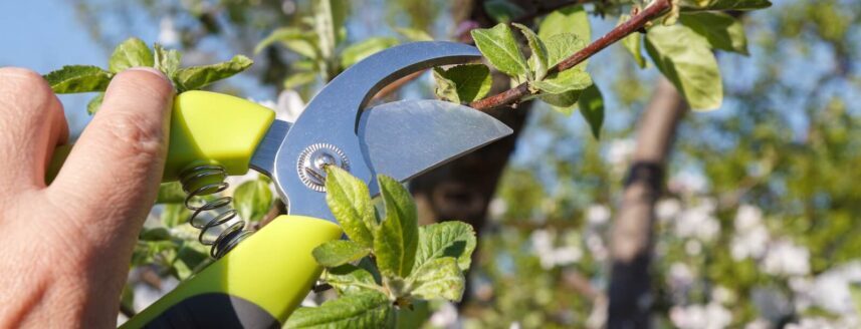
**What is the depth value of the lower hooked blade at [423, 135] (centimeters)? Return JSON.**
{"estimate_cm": 42.3}

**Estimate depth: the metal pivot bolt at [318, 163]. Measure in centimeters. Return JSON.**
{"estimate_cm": 41.5}

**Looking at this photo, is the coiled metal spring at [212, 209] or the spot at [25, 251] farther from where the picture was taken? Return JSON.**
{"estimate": "coiled metal spring at [212, 209]"}

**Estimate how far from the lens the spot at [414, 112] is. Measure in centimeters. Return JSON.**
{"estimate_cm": 42.6}

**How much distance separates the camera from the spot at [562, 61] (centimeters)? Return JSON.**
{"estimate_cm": 39.1}

